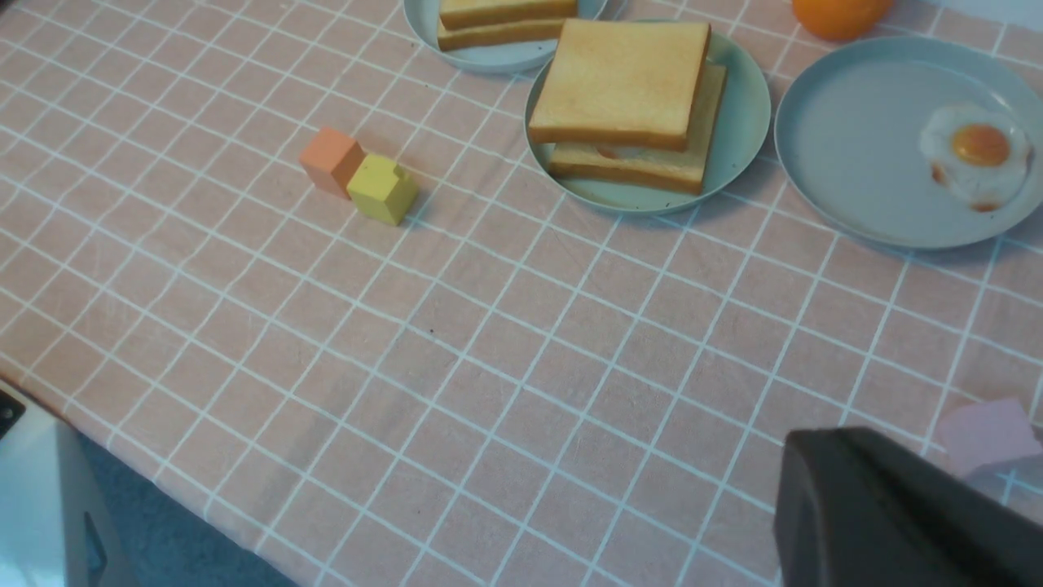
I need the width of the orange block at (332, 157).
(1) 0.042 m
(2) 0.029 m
1
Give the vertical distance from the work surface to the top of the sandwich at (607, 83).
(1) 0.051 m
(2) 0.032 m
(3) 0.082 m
1
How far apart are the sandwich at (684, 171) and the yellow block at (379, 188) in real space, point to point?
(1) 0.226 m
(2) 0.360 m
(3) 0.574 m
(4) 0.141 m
1
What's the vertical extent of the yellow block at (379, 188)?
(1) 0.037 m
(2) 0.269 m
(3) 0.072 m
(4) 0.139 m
1
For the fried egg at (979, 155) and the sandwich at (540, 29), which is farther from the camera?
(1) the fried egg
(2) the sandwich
2
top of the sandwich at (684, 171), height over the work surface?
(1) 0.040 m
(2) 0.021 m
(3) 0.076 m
2
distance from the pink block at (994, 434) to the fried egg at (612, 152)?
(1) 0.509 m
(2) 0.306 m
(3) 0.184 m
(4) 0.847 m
2
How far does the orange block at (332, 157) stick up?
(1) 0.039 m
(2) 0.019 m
1
